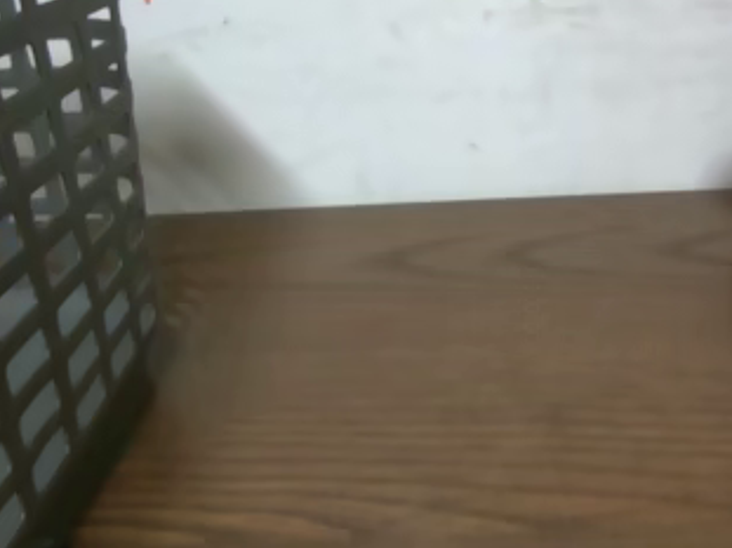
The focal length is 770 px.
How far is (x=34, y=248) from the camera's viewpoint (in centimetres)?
28.1

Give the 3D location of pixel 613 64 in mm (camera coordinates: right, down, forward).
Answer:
(191, -161, 583)

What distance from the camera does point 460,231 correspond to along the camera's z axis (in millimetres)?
582

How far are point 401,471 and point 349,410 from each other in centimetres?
5.6

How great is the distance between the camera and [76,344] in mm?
316

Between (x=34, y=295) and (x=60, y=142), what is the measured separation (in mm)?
60

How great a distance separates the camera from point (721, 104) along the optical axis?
0.591 meters

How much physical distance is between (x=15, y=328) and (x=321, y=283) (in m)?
0.269

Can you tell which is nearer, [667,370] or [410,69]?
[667,370]

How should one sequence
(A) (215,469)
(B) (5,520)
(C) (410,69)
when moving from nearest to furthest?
(B) (5,520) < (A) (215,469) < (C) (410,69)

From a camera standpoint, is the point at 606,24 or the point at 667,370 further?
the point at 606,24

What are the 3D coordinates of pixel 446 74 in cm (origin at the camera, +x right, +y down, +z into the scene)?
(6.3, -15.4, 59.6)

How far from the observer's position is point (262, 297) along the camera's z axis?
1.687 ft

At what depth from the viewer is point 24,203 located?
276mm

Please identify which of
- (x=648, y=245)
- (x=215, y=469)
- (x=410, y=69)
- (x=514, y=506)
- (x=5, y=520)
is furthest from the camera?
(x=410, y=69)

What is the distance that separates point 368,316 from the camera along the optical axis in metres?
0.481

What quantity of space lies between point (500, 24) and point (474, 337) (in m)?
0.261

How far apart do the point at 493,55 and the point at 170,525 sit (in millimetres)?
416

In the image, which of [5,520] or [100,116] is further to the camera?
[100,116]

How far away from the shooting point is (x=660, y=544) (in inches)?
11.74

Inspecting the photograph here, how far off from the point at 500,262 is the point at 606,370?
0.144m

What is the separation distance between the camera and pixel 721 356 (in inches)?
16.12

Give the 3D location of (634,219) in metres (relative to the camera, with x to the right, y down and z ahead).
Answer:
(0.207, -0.042, 0.575)
